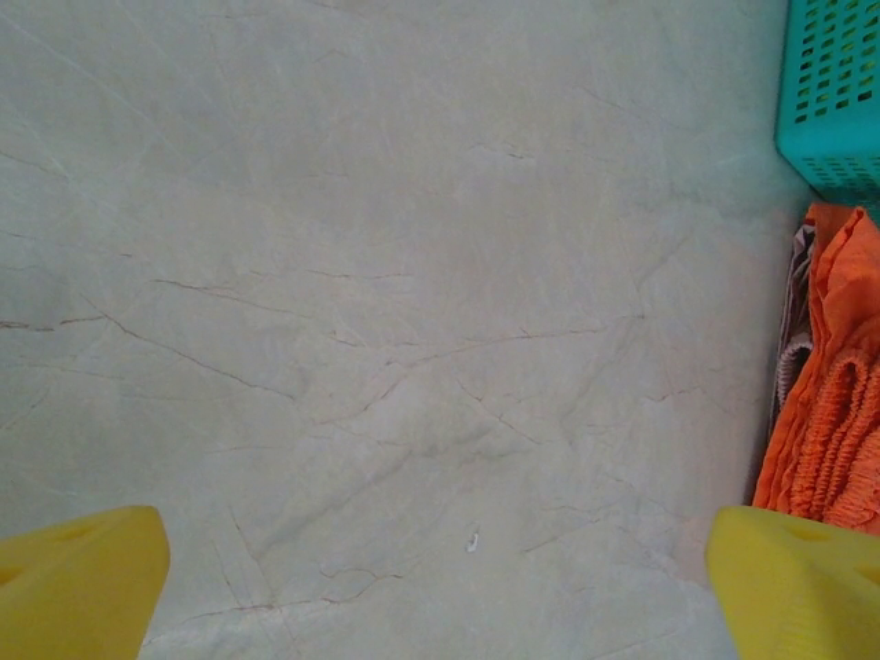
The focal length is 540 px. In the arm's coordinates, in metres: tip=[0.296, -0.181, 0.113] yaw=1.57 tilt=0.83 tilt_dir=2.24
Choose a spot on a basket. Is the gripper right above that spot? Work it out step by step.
Basket: pixel (829, 95)
Spot straight below the gripper: (235, 453)
Offset right in the picture ≈ 0.394 m
Offset up in the picture ≈ 0.205 m
Picture right, in the arm's axes = (cos(yaw), sin(yaw)) = (cos(1.57), sin(1.57)) = (0.001, 1.000)
Picture up, in the arm's axes = (-sin(yaw), cos(yaw)) = (-1.000, 0.001)
Move = offset right × picture right + offset up × picture up = 0.394 × (0.001, 1.000) + 0.205 × (-1.000, 0.001) = (-0.205, 0.394) m
Target = tip + move = (0.296, -0.181) + (-0.205, 0.394) = (0.091, 0.213) m
Distance to move = √((-0.205)² + 0.394²) = 0.444 m
Lined up (within 0.02 m)? 0.444 ≥ 0.02, so no
